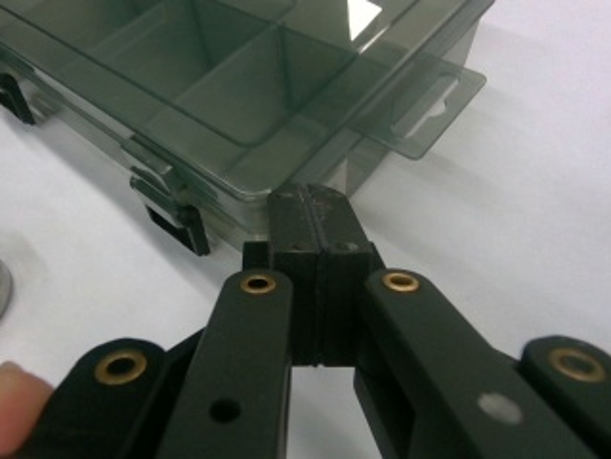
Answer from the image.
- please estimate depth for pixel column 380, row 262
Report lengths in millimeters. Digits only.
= 88
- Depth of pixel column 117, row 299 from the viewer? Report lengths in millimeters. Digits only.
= 137
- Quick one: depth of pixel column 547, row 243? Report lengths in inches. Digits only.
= 5.5
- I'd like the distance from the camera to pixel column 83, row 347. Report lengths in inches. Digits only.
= 5.0
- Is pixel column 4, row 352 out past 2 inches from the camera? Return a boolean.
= true
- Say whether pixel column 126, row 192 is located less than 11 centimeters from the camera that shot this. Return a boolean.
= false
